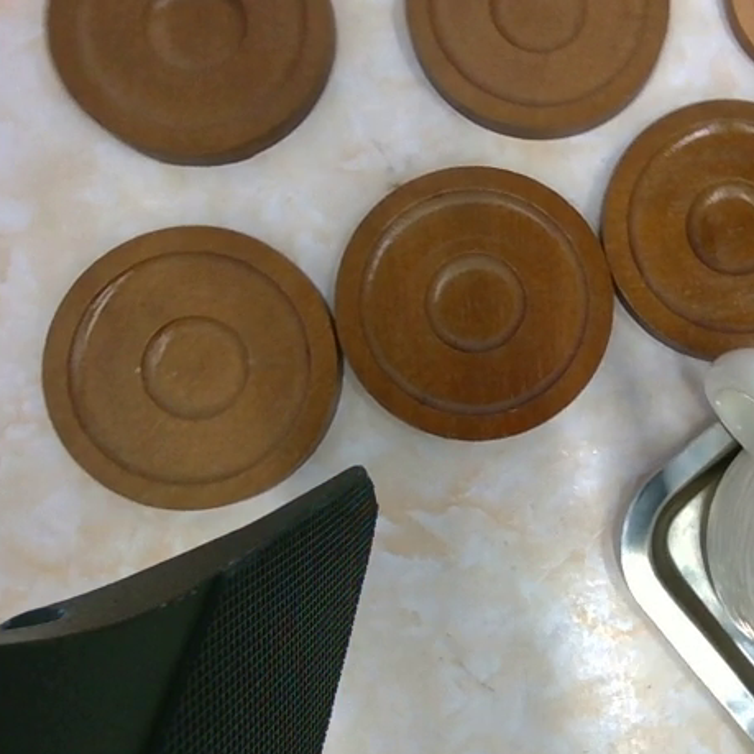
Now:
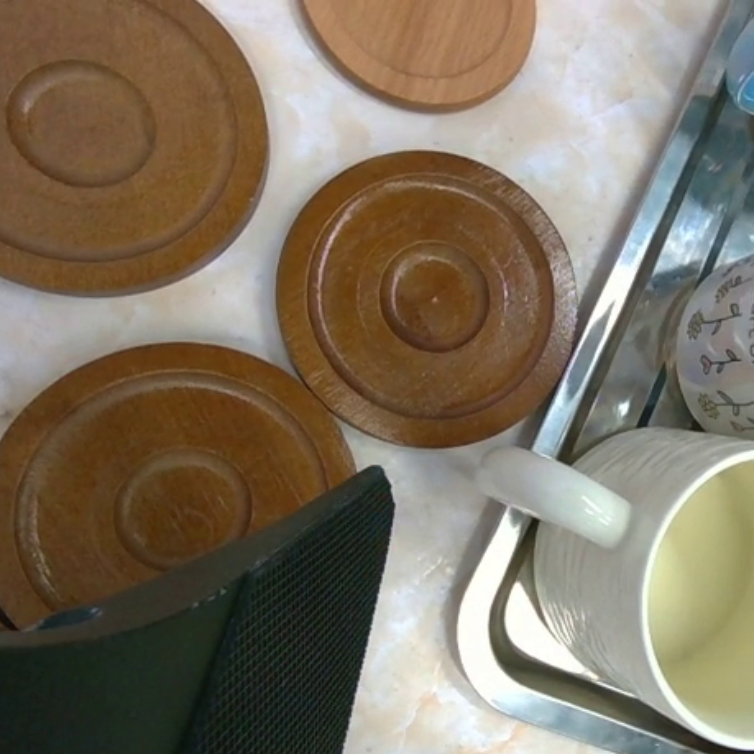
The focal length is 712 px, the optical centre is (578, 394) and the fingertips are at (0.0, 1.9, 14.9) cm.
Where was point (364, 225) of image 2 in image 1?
[701, 149]
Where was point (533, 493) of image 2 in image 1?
out of view
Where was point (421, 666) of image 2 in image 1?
[585, 524]
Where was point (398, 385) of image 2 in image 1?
[672, 283]
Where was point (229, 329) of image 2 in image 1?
[565, 189]
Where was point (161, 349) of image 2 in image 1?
[516, 177]
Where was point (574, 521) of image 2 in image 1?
out of view
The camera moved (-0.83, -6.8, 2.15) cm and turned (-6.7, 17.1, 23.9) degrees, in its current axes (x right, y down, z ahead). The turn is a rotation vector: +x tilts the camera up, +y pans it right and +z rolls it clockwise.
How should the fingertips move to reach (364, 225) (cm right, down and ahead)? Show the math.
Match in image 1: (701, 149)
Lens distortion: small
Without the rotation = (701, 149) rotated by (6.7, -17.1, -23.9) degrees = (358, 63)
Parallax in y = 63 − 225 = -162 px
Pixels from centre = 63 − 394 = -331 px
Depth = (focal length × move down − pixels from centre × move ahead) / parallax = (712 × (-6.8) − (-331) × 2.15) / (-162) = (-4841.6 − (-711.65)) / (-162) = -4129.95 / (-162) = 25.5 cm
Right of the camera = (x − centre x) × depth / focal length = (364 − 578) × 25.5 / 712 = -7.7 cm
Down from the camera = (y − centre y) × depth / focal length = (225 − 394) × 25.5 / 712 = -6.1 cm
From the fingertips = (right, down, depth) − fingertips = (-7.7, -6.1, 25.5) − (0.0, 1.9, 14.9) = (-7.7, -8.0, 10.6) cm
Between the fingers? no
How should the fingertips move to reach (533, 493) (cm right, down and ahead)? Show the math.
Match in image 1: out of view, so can't triangulate
Depth ≈ 20.7 cm
Right of the camera = (x − centre x) × depth / focal length = (533 − 578) × 20.7 / 712 = -1.3 cm
Down from the camera = (y − centre y) × depth / focal length = (493 − 394) × 20.7 / 712 = 2.9 cm
From the fingertips = (right, down, depth) − fingertips = (-1.3, 2.9, 20.7) − (0.0, 1.9, 14.9) = (-1.3, 1.0, 5.8) cm
Between the fingers? no
